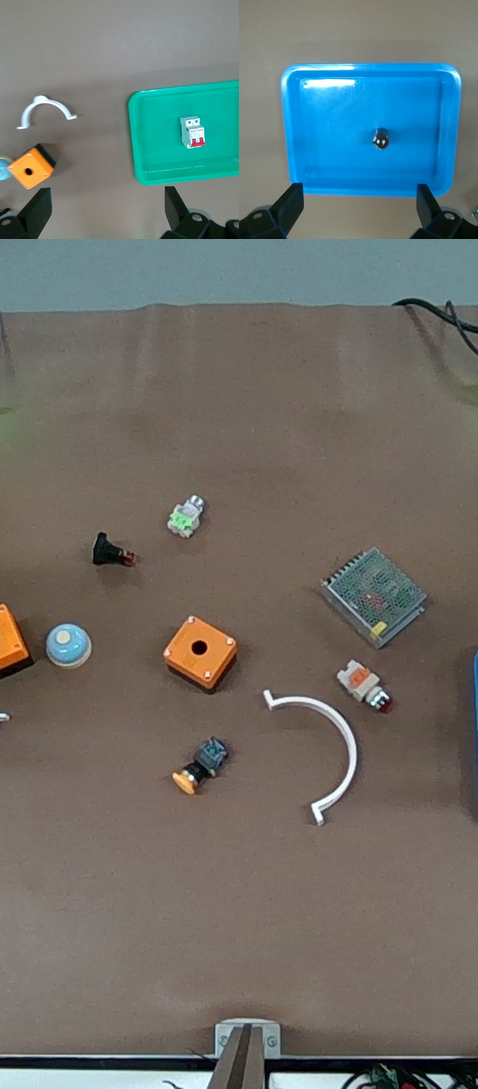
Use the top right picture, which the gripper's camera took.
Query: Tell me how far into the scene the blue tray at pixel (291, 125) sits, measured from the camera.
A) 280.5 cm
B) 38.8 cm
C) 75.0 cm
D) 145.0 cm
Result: B
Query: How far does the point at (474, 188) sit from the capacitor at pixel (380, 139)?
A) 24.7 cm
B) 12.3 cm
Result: A
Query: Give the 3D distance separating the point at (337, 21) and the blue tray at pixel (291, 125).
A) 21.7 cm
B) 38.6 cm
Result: A
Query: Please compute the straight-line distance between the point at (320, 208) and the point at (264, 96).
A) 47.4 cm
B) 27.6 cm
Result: B
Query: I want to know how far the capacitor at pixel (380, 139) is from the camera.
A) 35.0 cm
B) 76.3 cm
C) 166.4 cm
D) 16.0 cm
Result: A
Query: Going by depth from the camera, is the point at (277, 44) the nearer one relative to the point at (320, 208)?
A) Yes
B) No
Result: A
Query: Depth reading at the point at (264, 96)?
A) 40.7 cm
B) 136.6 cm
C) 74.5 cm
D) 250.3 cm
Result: A
